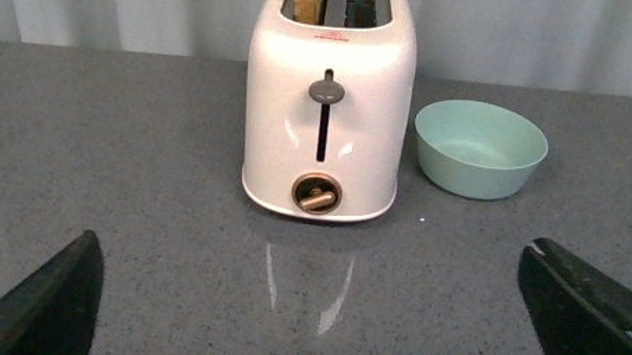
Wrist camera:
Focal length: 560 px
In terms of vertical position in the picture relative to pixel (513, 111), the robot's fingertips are further down.
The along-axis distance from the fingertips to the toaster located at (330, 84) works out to 10.2 inches.
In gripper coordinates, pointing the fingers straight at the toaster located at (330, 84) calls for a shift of 1.6 inches right and 3.3 inches down.
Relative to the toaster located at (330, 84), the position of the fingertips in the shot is lower.
